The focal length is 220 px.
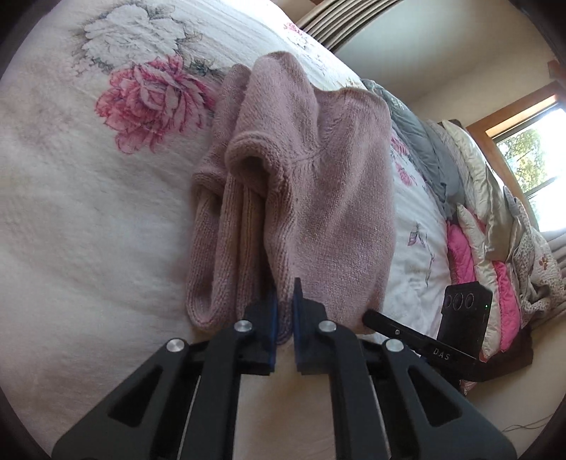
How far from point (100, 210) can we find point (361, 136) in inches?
8.78

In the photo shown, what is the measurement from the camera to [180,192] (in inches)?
5.01

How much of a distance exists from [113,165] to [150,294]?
80mm

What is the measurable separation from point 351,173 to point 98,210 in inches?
7.44

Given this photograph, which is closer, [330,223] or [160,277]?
[160,277]

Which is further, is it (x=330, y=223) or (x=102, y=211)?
(x=330, y=223)

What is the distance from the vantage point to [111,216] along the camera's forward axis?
91 millimetres

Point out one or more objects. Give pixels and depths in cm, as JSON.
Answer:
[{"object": "dusty-pink knit sweater", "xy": [311, 198], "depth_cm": 16.3}]

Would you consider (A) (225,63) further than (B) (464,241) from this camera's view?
No

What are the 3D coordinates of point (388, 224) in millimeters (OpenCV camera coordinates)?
(108, -9, 207)

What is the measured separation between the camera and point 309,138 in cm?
16.7

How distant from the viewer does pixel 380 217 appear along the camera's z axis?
0.20m

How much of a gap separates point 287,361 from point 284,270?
3.54 inches

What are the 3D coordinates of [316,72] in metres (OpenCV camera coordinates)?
(0.076, -0.389, 0.418)

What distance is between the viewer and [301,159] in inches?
6.02

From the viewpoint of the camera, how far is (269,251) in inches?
4.82

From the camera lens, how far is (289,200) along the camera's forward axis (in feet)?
0.41

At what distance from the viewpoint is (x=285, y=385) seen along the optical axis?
14.5 centimetres
